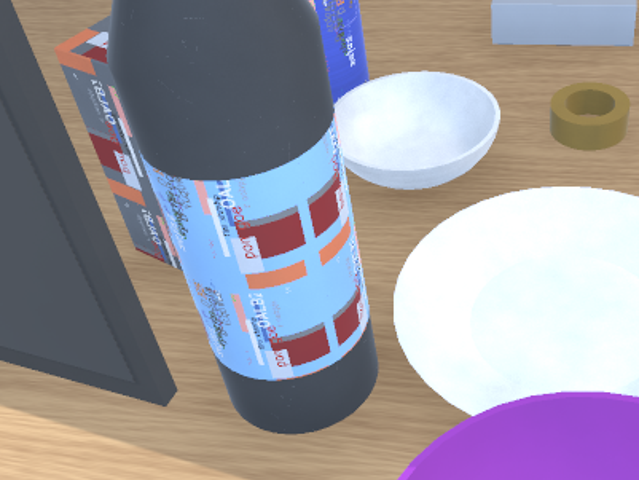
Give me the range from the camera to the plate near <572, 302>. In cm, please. About 44.3 cm.
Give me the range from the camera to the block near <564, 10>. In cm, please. About 62.6 cm.
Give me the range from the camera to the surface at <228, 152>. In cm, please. About 31.0 cm.
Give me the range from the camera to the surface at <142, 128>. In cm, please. About 31.8 cm.
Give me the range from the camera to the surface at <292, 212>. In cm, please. About 33.3 cm.
